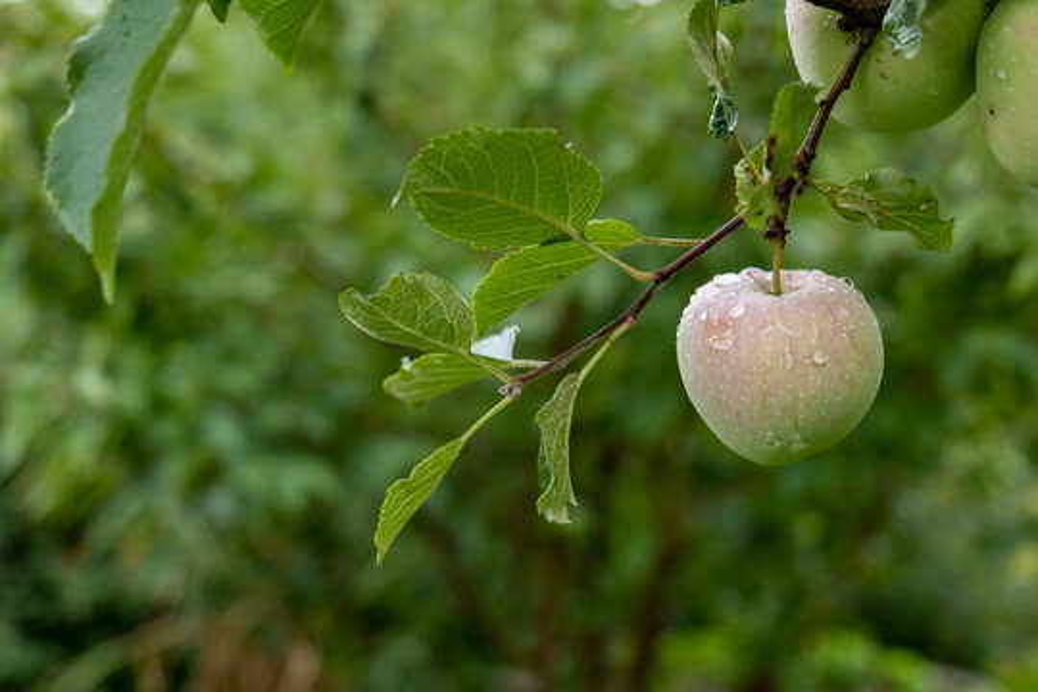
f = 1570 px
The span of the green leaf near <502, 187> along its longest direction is 2.4 inches.
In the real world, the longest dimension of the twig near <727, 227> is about 6.5 inches.
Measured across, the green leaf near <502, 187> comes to 1.4 inches.
